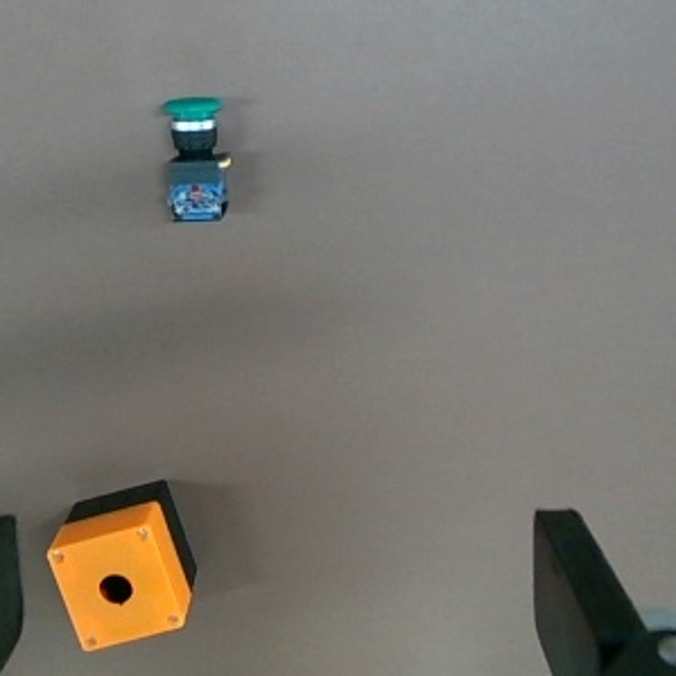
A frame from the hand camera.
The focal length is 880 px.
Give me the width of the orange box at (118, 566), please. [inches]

Maybe 3.4 inches.

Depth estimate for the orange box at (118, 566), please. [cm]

Somewhere near 57.6 centimetres.

